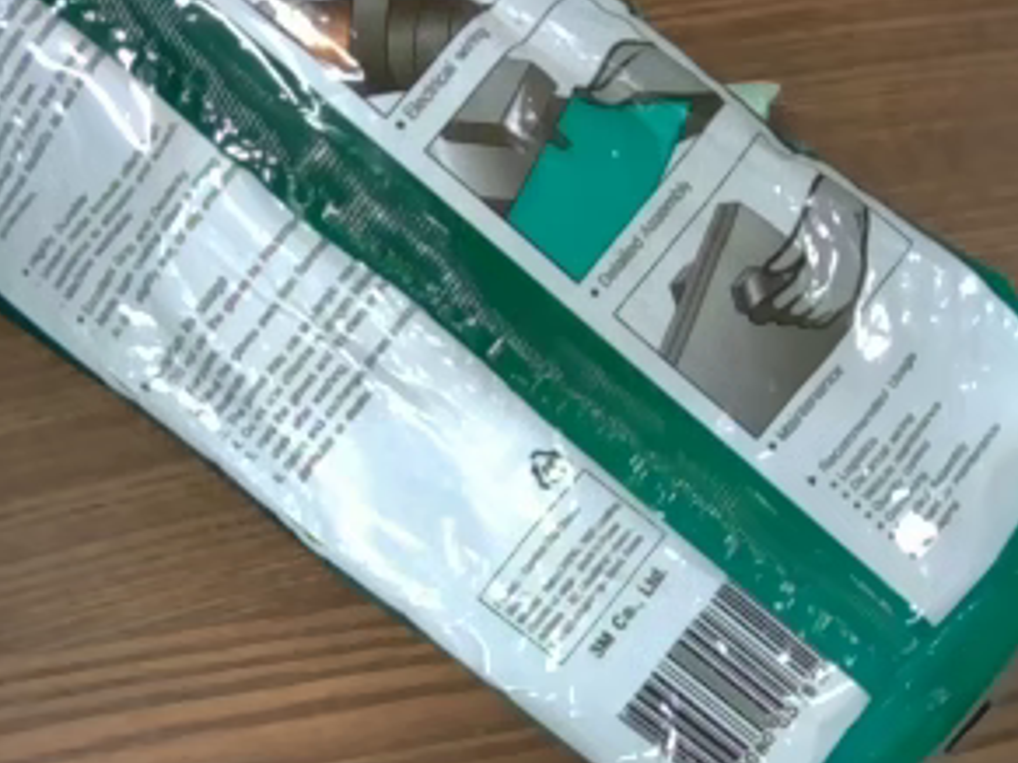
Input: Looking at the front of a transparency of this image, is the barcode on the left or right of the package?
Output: Right
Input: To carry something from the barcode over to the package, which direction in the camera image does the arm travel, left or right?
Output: Left
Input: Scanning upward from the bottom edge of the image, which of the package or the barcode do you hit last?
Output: The package
